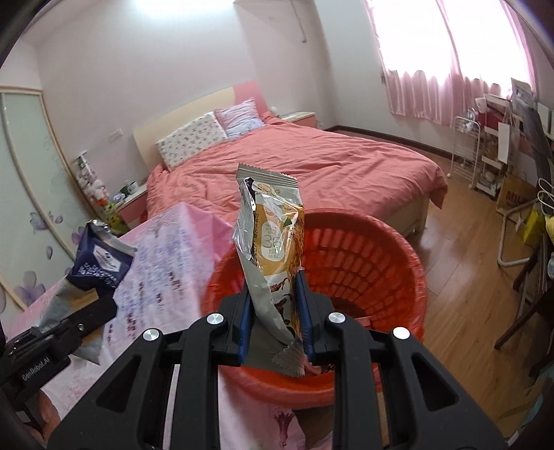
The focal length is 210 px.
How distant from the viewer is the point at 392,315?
0.265 metres

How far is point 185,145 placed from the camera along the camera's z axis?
1891mm

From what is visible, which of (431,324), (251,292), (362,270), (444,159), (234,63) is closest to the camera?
(251,292)

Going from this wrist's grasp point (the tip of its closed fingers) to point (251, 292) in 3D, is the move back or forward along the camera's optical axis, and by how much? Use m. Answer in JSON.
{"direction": "back", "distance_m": 0.034}

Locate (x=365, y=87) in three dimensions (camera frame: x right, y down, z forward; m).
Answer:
(1.131, -1.750, 2.125)

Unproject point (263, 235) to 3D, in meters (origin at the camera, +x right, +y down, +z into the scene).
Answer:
(-0.007, 0.005, 0.115)

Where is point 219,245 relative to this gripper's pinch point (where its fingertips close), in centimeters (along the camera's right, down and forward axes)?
(-17.1, 2.4, 48.9)

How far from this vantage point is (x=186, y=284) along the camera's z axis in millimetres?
280

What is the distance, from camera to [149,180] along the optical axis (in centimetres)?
178.5

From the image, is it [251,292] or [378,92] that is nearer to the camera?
[251,292]

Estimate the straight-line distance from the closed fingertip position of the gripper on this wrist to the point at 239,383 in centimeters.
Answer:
13.2

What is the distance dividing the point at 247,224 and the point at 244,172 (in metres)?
0.045

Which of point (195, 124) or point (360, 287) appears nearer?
point (360, 287)

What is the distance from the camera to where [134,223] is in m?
1.870

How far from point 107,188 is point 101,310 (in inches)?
101.12

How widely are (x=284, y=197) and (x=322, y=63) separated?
329.6 centimetres

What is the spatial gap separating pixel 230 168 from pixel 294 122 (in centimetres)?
124.2

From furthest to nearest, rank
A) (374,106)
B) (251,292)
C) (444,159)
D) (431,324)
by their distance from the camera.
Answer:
1. (374,106)
2. (444,159)
3. (431,324)
4. (251,292)

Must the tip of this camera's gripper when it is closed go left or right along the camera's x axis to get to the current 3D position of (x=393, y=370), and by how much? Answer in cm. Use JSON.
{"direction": "right", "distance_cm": 3.9}

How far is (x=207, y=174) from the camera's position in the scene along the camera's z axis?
4.792 ft

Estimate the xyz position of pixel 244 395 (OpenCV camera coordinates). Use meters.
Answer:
(-0.032, 0.171, 0.163)

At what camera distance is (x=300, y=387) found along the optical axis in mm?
157

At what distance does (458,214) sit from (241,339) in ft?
5.476

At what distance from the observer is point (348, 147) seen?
116.2 cm

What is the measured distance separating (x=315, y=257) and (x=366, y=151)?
2.996ft

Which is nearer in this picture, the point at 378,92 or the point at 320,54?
the point at 378,92

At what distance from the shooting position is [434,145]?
1.776m
